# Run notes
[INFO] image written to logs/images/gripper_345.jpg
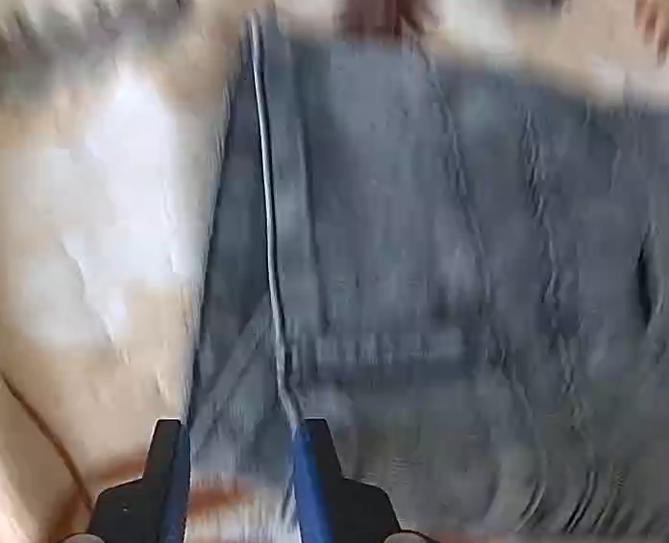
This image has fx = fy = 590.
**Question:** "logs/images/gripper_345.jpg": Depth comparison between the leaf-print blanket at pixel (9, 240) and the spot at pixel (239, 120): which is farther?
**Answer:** the spot at pixel (239, 120)

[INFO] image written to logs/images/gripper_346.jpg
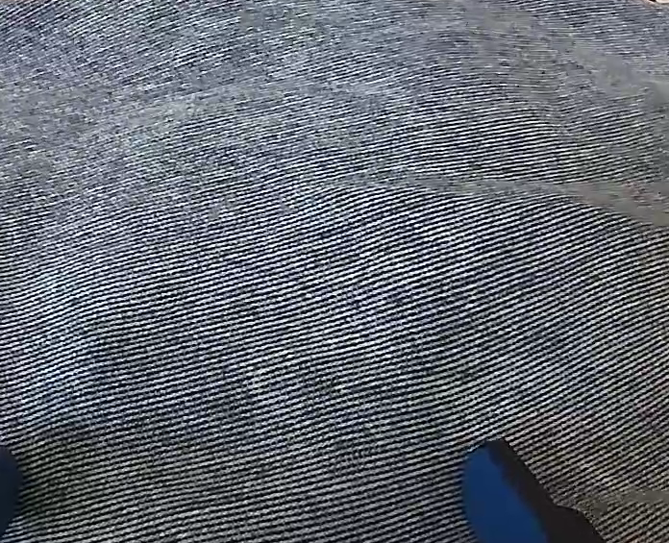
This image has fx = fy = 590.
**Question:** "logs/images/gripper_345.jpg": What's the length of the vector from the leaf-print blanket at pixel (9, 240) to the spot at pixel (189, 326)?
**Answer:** 71 millimetres

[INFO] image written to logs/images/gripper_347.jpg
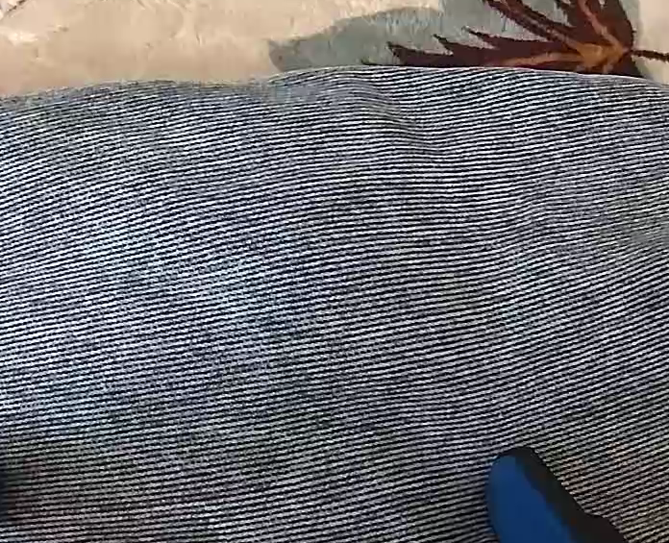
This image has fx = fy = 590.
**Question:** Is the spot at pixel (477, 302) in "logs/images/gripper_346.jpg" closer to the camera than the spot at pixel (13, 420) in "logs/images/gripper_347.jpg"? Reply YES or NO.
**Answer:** NO

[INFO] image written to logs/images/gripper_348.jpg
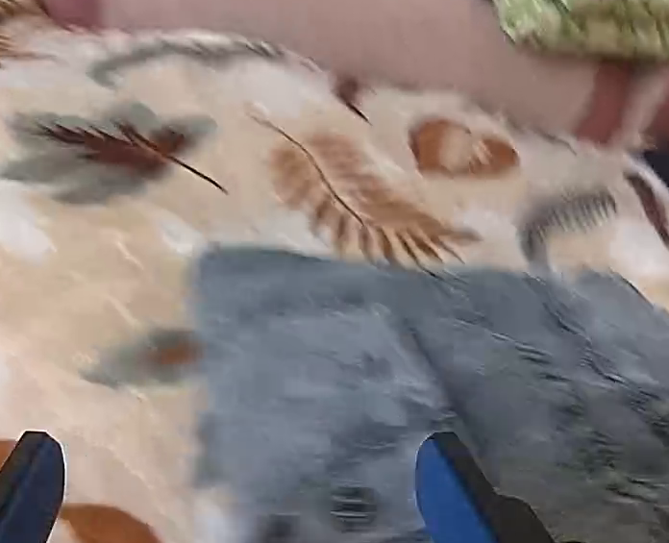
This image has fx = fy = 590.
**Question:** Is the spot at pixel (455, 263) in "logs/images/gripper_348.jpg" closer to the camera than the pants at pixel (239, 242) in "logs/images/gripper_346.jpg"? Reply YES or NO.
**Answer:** NO

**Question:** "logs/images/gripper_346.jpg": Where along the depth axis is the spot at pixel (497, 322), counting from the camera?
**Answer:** 117 millimetres

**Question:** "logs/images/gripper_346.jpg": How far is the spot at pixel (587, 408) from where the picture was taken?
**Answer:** 110 millimetres

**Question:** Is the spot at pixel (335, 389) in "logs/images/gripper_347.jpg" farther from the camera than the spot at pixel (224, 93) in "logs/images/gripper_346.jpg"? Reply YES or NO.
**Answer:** NO

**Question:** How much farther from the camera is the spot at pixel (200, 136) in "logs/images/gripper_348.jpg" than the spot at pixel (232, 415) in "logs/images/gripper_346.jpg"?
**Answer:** 312 millimetres

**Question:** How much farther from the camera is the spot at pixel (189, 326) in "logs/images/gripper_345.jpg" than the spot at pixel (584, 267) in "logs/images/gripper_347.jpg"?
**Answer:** 65 millimetres

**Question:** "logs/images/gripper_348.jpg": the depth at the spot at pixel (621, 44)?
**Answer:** 641 millimetres

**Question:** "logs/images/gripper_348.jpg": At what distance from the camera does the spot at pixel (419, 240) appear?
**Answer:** 408 millimetres

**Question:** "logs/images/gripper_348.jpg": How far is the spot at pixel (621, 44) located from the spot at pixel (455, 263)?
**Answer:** 462 millimetres

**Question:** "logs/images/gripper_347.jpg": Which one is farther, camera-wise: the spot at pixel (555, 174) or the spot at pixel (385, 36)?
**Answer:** the spot at pixel (385, 36)

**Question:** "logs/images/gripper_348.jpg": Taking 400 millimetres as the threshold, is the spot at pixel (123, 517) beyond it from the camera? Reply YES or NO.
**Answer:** NO

